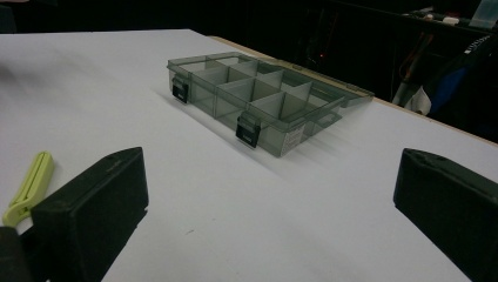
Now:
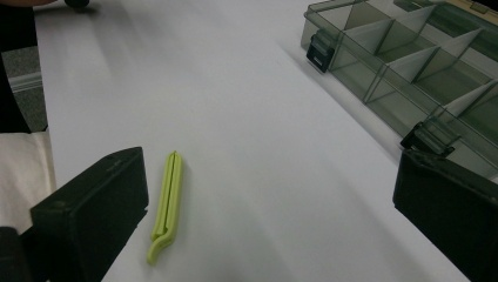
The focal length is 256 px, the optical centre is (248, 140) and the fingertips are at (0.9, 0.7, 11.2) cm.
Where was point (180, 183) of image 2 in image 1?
[47, 172]
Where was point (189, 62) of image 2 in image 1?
[71, 102]
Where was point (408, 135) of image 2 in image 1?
[237, 128]
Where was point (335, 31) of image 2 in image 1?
[185, 72]
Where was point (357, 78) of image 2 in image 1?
[209, 103]
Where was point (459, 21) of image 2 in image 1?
[272, 68]
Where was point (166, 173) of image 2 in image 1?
[33, 165]
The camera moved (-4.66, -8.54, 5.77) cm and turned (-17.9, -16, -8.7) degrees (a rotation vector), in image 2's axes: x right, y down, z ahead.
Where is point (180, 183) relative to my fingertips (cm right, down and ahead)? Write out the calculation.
In image 1: (47, 172)
Lens distortion: small
With the camera's turn undone = (47, 172) rotated by (17.9, 16, 8.7) degrees = (144, 70)
Parallax in y = 70 - 183 = -113 px
Pixels from centre = 70 - 140 = -70 px
Depth = (focal length * move down - pixels from centre * move ahead) / parallax = (256 * (-8.54) - (-70) * 5.77) / (-113) = (-2186.24 - (-403.9)) / (-113) = -1782.34 / (-113) = 15.8 cm
Right of the camera = (x - centre x) * depth / focal length = (180 - 248) * 15.8 / 256 = -4.2 cm
Down from the camera = (y - centre y) * depth / focal length = (183 - 140) * 15.8 / 256 = 2.7 cm
Offset = (right, down, depth) - fingertips = (-4.2, 2.7, 15.8) - (0.9, 0.7, 11.2) = (-5.1, 2.0, 4.6) cm
Between the fingers? no
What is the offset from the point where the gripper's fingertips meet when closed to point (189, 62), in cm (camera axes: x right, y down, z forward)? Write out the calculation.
In image 1: (71, 102)
Lens distortion: small
With the camera's turn undone = (71, 102) rotated by (17.9, 16, 8.7) degrees = (162, 4)
Parallax in y = 4 - 62 = -58 px
Pixels from centre = 4 - 140 = -136 px
Depth = (focal length * move down - pixels from centre * move ahead) / parallax = (256 * (-8.54) - (-136) * 5.77) / (-58) = (-2186.24 - (-784.72)) / (-58) = -1401.52 / (-58) = 24.2 cm
Right of the camera = (x - centre x) * depth / focal length = (189 - 248) * 24.2 / 256 = -5.6 cm
Down from the camera = (y - centre y) * depth / focal length = (62 - 140) * 24.2 / 256 = -7.4 cm
Offset = (right, down, depth) - fingertips = (-5.6, -7.4, 24.2) - (0.9, 0.7, 11.2) = (-6.5, -8.1, 13.0) cm
Between the fingers? no
